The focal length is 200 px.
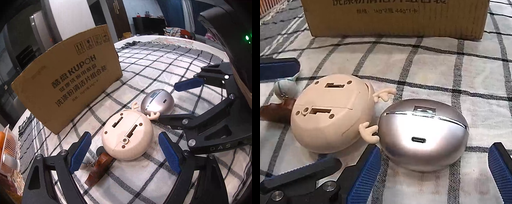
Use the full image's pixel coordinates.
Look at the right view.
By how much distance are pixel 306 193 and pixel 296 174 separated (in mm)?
12

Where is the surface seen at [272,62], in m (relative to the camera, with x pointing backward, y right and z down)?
(-0.137, -0.094, -0.030)

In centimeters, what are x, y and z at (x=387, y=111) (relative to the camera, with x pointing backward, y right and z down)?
(-13.6, 0.1, 0.6)

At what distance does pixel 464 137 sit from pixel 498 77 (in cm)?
9.3

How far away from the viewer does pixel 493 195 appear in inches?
4.23

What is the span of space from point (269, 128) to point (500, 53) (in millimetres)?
267

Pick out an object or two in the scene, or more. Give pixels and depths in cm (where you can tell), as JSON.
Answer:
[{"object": "glossy metallic-silver case", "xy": [424, 135], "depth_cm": 11.7}, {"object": "matt beige plastic toy", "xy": [331, 115], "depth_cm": 13.0}, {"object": "white basket", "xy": [269, 0]}]

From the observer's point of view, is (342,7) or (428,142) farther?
(342,7)

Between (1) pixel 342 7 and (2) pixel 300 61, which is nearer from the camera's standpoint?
(1) pixel 342 7

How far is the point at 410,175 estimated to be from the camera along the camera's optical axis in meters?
0.13

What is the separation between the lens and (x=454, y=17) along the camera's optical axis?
0.19 m

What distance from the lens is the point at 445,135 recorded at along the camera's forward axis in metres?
0.12

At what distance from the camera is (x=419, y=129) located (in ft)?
0.39

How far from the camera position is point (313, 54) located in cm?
24.3

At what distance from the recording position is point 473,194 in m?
0.11

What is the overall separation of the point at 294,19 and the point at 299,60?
16.2cm

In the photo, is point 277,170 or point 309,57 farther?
point 309,57

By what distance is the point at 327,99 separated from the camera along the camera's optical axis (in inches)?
5.49
